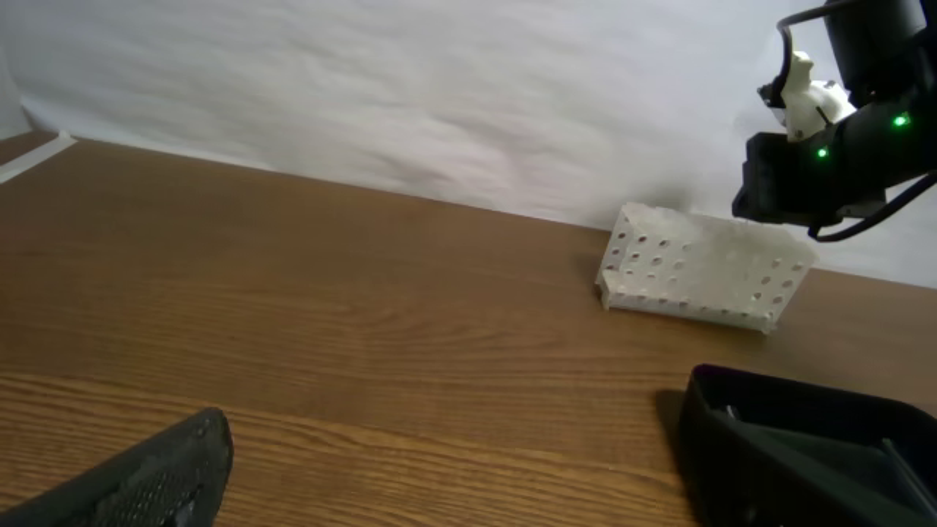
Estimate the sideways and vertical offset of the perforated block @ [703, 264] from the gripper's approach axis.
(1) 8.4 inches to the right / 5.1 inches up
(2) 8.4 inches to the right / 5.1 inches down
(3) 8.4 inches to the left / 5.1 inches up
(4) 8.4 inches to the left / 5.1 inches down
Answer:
2
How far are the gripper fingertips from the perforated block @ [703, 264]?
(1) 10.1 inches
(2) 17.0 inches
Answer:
2
